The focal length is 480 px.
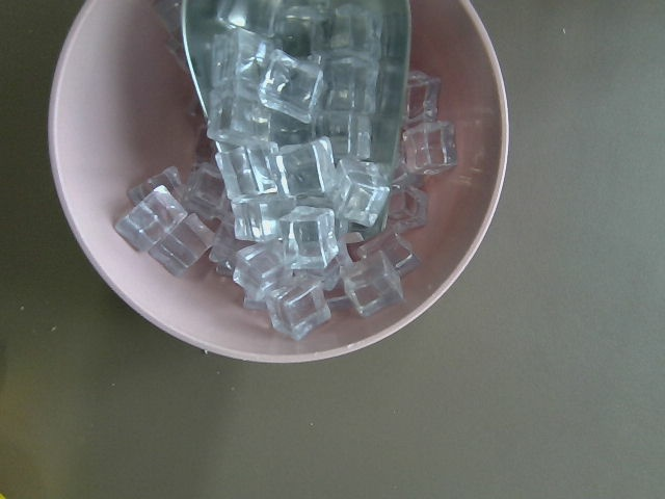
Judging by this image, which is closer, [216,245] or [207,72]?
[207,72]

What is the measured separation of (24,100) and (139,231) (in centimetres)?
14.6

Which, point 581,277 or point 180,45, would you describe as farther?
point 581,277

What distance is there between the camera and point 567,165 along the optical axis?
0.309 m

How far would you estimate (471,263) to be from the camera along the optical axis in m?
0.311

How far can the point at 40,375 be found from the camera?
1.021 ft

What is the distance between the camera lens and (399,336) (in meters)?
0.313

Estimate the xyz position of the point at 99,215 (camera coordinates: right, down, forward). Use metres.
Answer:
(-0.110, -0.015, 0.226)

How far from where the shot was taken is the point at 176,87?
26.9 cm

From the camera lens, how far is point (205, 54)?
0.217 meters

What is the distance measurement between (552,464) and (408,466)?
9.6 centimetres

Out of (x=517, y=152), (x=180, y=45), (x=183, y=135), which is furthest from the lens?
(x=517, y=152)

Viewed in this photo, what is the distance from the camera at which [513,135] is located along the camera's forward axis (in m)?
0.306

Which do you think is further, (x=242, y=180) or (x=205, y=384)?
(x=205, y=384)

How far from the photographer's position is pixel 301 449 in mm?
316

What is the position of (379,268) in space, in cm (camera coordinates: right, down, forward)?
(2.2, 1.0, 23.2)

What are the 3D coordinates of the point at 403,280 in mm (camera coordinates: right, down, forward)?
(36, 16, 245)

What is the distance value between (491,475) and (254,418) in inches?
6.41

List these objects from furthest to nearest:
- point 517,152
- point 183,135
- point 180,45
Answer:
point 517,152, point 183,135, point 180,45

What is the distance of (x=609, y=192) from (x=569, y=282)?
63 millimetres

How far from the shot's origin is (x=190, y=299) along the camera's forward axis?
9.62 inches

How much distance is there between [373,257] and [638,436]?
0.778 ft

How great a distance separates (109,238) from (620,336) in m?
0.315
